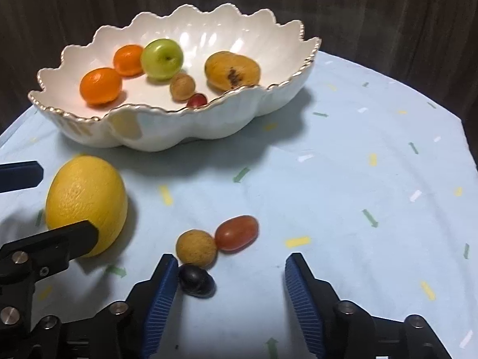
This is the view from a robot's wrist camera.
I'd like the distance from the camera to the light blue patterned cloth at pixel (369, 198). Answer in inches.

~6.5 inches

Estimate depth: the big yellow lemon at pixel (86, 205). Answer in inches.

~4.6 inches

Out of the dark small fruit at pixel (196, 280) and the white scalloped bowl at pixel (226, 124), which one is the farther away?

the white scalloped bowl

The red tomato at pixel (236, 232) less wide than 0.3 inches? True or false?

false

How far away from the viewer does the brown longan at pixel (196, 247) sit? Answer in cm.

~13.1 centimeters

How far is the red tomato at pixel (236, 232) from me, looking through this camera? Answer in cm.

~13.8 centimeters

